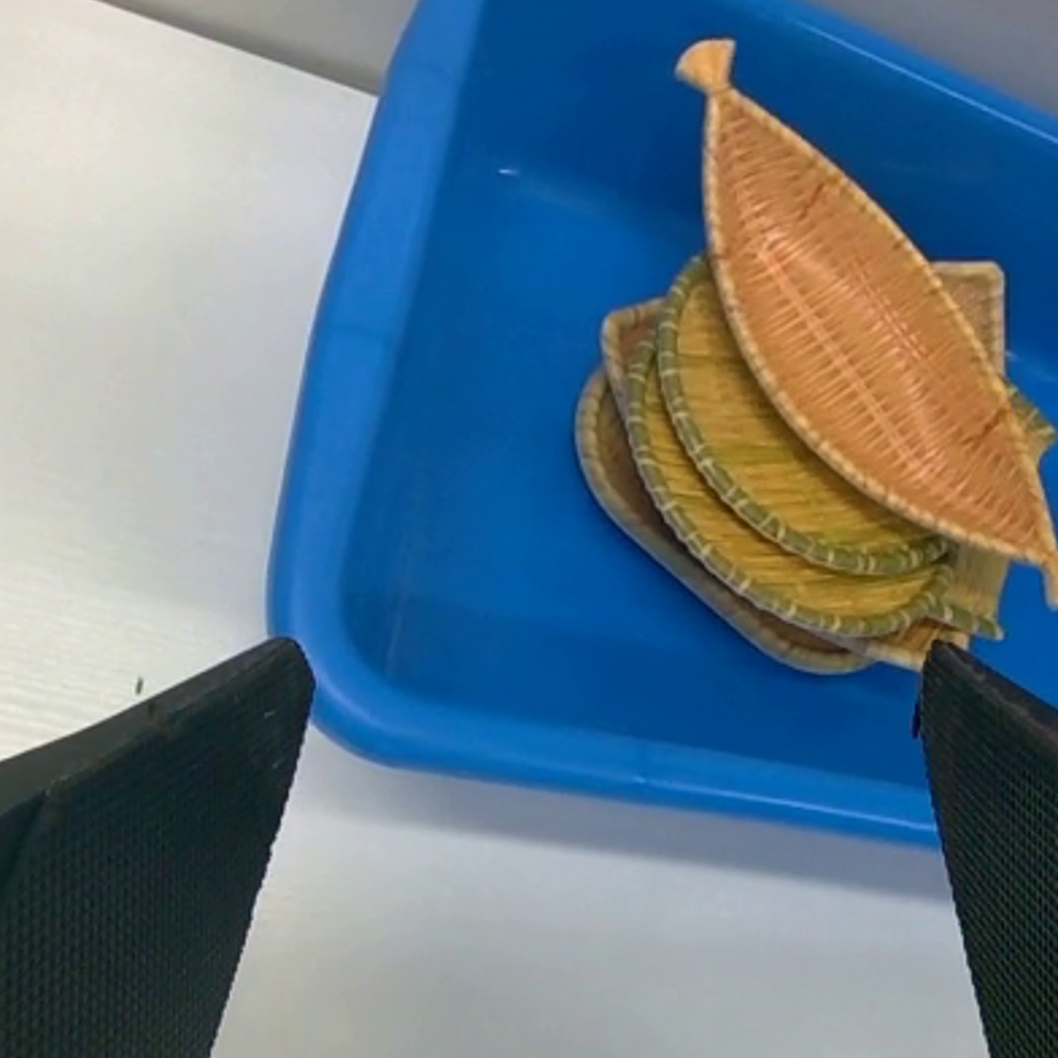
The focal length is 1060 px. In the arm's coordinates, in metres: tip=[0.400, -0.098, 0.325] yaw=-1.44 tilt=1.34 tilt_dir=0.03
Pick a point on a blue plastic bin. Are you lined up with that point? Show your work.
Blue plastic bin: pixel (492, 638)
Spot straight below the gripper: (316, 895)
Gap right in the picture ≈ 0.058 m
Gap up in the picture ≈ 0.111 m
Picture right, in the arm's axes = (cos(yaw), sin(yaw)) = (cos(-1.44), sin(-1.44)) = (0.130, -0.991)
Picture up, in the arm's axes = (-sin(yaw), cos(yaw)) = (0.991, 0.130)
Move = gap right × picture right + gap up × picture up = 0.058 × (0.130, -0.991) + 0.111 × (0.991, 0.130) = (0.118, -0.043) m
New position = tip + move = (0.400, -0.098) + (0.118, -0.043) = (0.518, -0.141) m
Length of the move = √(0.118² + (-0.043)²) = 0.126 m
Lined up (within 0.02 m)? 0.126 ≥ 0.02, so no
